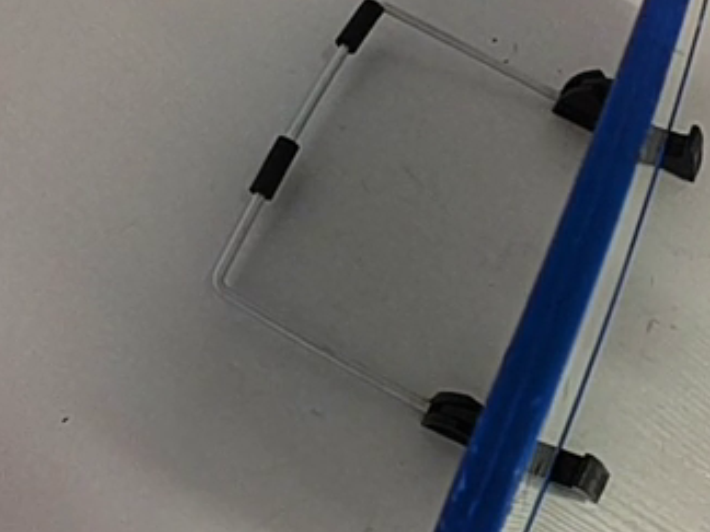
pixel x=393, y=53 distance from viewpoint (cm) = 34.3
range pixel x=537, y=108 to pixel x=505, y=165 (cm) = 3.6
estimated 3D distance, pixel x=658, y=60 to pixel x=196, y=121 (cm) = 27.0
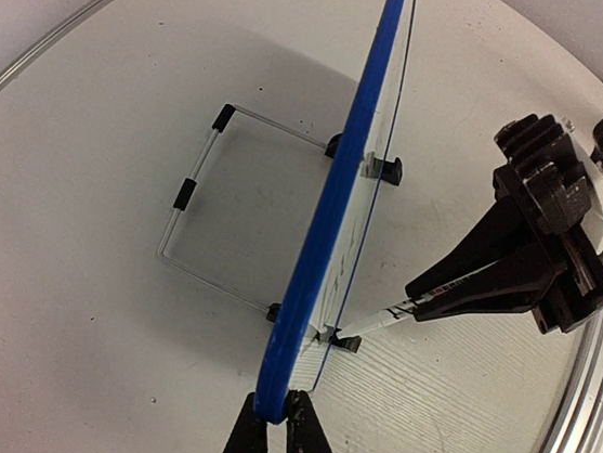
pixel x=236, y=293 distance from viewpoint (cm) = 28.4
range pixel x=383, y=189 to pixel x=62, y=55 (cm) = 39.9
estimated 3D distance, pixel x=61, y=228 to pixel x=198, y=288 (cm) = 13.8
